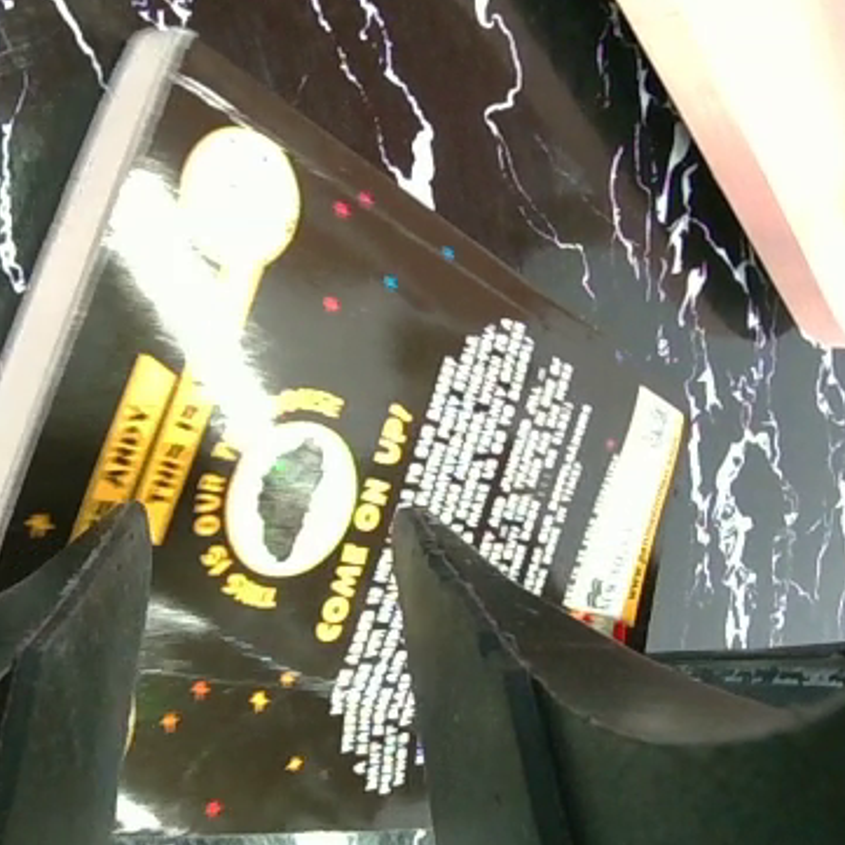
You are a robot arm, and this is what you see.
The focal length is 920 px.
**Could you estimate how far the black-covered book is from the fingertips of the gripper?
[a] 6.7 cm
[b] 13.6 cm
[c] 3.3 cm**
c

